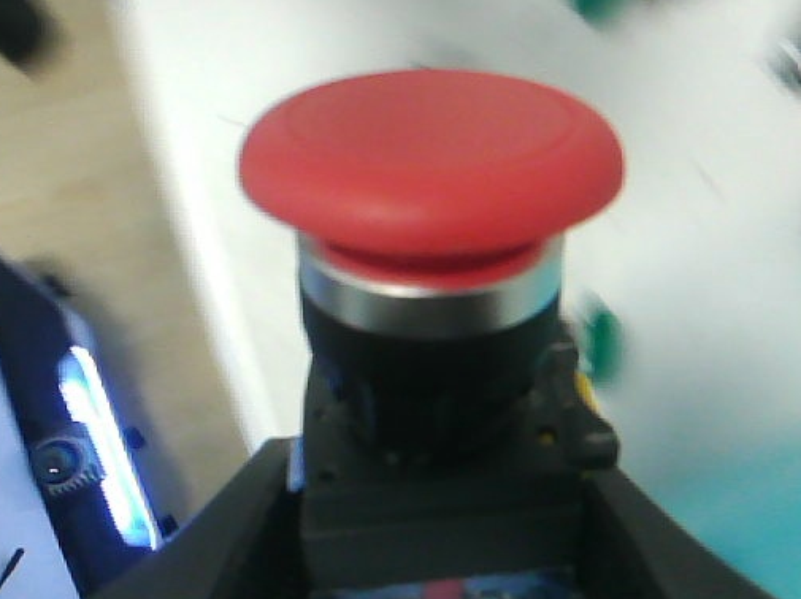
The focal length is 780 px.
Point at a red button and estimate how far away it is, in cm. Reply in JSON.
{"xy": [410, 168], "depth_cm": 6.9}
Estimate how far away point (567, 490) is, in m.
0.092
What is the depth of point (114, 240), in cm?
105.9
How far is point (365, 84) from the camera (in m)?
0.091
